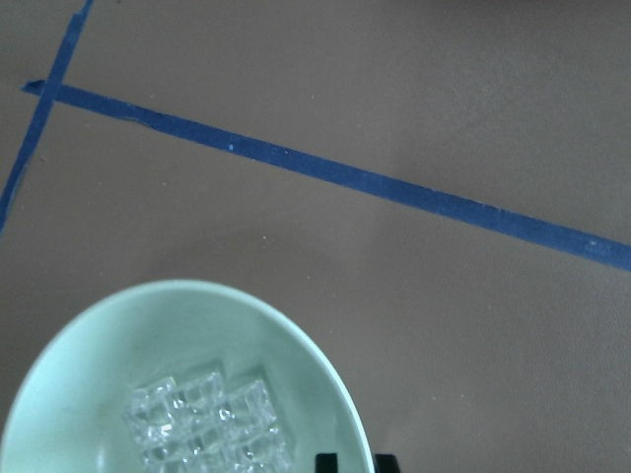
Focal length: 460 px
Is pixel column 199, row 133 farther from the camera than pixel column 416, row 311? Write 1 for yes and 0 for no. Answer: 1
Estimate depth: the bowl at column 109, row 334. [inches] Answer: 7.1
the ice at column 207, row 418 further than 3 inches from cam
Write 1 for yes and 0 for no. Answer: 1
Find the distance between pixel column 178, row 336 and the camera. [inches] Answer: 7.5
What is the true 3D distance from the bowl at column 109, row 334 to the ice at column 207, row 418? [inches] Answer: 2.1
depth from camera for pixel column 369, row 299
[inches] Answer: 7.9
